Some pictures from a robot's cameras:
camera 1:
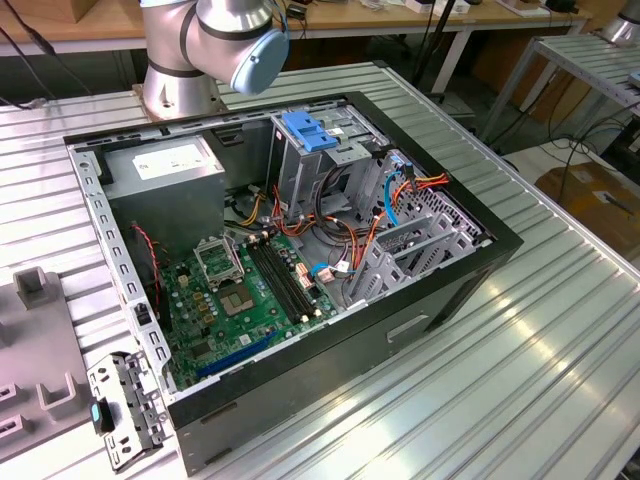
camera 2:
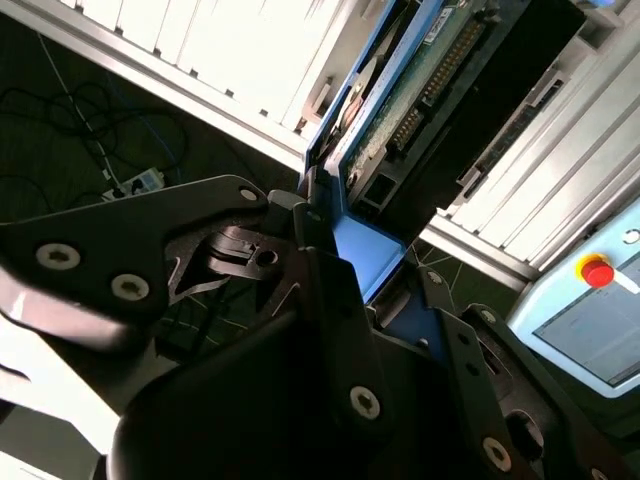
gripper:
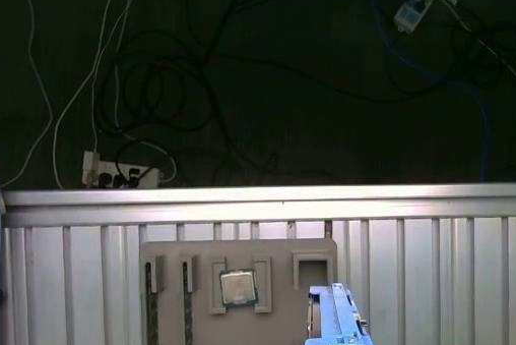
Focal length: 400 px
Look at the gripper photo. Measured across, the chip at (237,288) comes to 3.6 cm.
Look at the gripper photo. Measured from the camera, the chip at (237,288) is 41.5 cm away.
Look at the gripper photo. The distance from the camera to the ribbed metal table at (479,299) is 45.4 cm.
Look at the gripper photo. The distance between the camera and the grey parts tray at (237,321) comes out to 42.6 cm.
